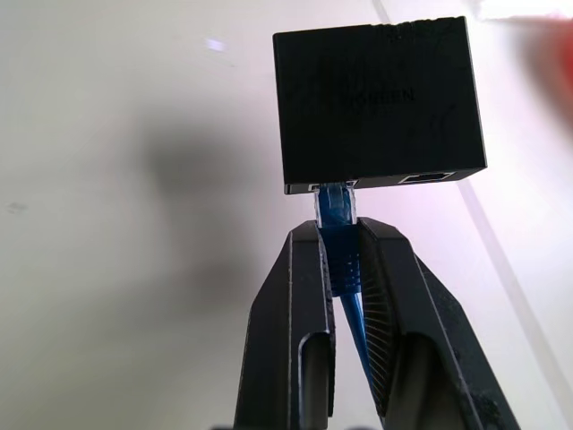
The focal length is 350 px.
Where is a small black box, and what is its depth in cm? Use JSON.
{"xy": [379, 103], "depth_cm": 9.1}
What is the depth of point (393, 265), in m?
0.072
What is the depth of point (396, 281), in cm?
6.7
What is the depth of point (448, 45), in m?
0.089
